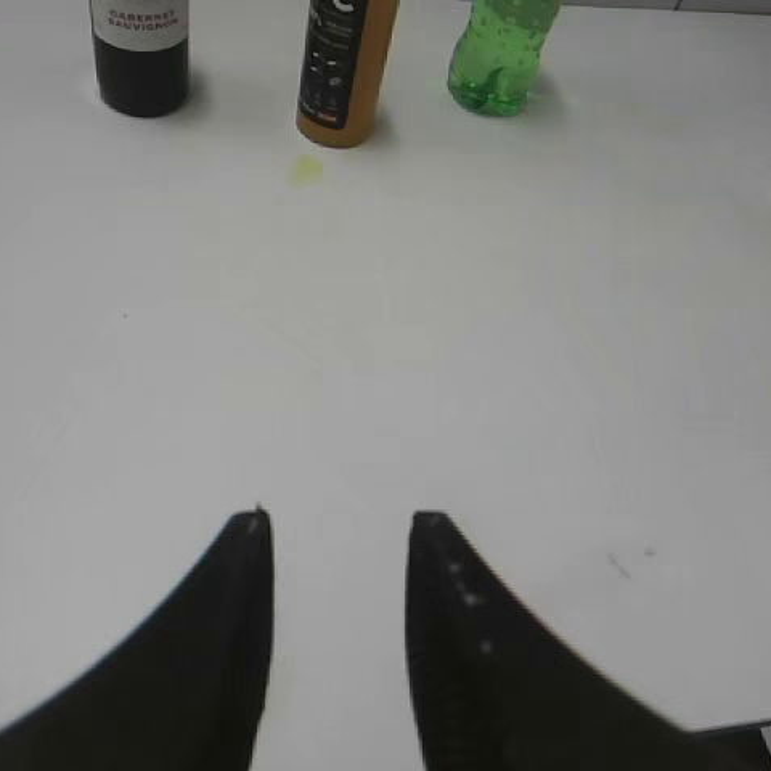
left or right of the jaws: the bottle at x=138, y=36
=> left
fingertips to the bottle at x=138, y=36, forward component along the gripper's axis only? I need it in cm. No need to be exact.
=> 41
